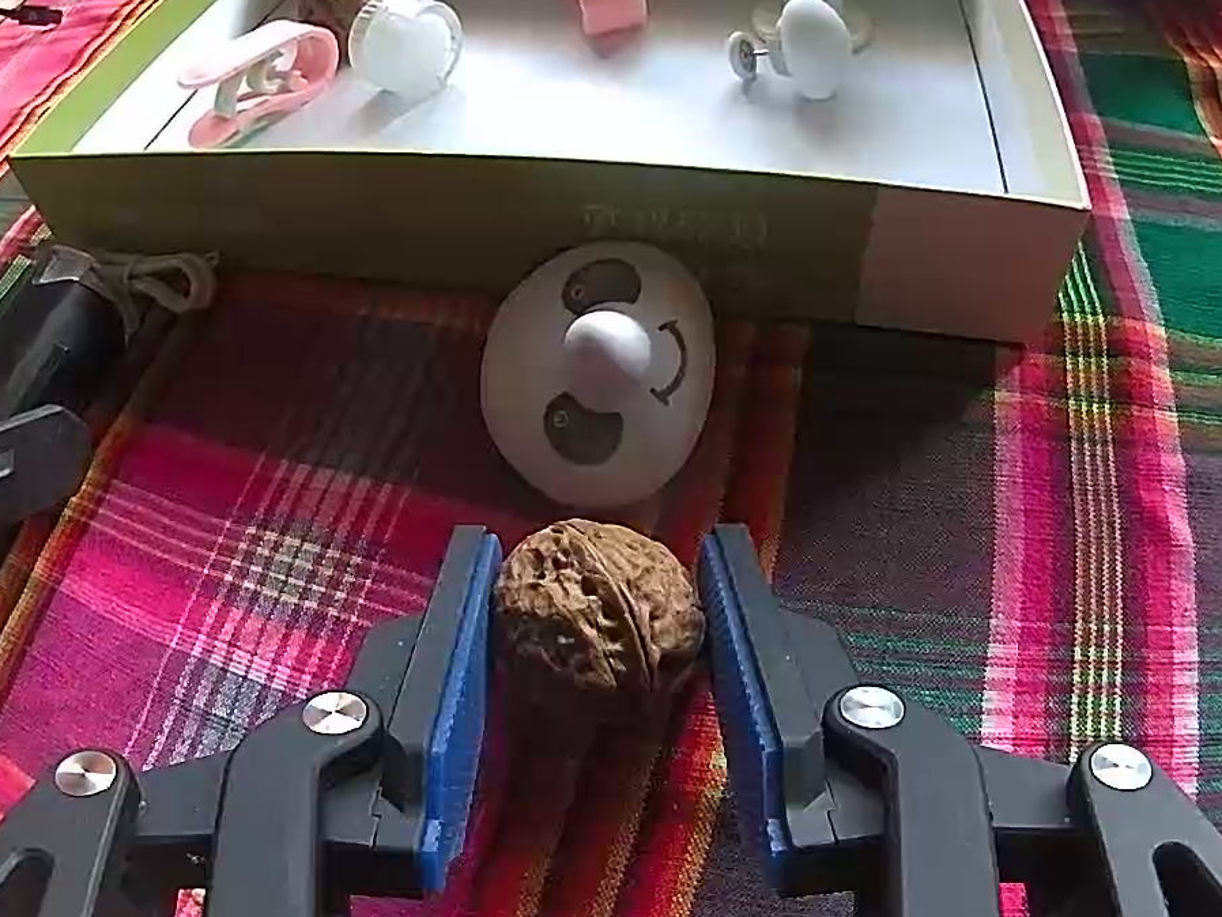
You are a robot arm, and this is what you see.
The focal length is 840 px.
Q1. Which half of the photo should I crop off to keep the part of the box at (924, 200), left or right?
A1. Left.

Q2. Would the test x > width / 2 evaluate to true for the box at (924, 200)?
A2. Yes.

